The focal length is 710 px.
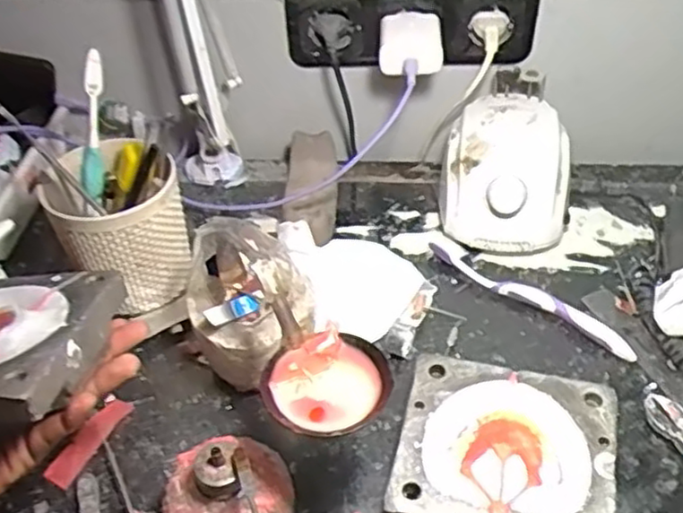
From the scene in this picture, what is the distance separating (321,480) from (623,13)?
0.478 metres

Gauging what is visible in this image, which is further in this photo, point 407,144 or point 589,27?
point 407,144

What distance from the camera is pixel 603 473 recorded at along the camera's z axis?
41.8 cm

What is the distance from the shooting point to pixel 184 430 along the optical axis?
0.492 meters

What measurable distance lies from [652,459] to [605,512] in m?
0.089

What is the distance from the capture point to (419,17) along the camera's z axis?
62.1cm

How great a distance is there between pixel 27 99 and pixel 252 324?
0.364m

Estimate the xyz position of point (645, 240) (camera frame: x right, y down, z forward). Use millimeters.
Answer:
(262, -14, 615)

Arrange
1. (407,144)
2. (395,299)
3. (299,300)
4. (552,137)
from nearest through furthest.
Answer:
(299,300) → (395,299) → (552,137) → (407,144)

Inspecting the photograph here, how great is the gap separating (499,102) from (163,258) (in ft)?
1.068

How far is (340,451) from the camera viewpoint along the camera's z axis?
1.565 feet

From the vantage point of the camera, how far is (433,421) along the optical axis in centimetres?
44.7

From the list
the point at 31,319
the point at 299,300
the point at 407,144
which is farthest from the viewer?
the point at 407,144

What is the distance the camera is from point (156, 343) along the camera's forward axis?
54.3 centimetres

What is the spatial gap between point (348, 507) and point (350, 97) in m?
0.383

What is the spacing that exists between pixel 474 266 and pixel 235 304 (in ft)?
0.732

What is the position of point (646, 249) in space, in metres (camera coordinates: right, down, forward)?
(0.259, -0.006, 0.606)

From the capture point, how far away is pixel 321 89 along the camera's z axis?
681 millimetres

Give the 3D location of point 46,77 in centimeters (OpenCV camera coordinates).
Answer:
(-27.2, -16.5, 65.7)

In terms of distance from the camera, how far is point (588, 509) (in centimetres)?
40.1

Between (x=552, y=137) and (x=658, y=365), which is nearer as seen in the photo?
(x=658, y=365)

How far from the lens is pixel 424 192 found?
2.235ft
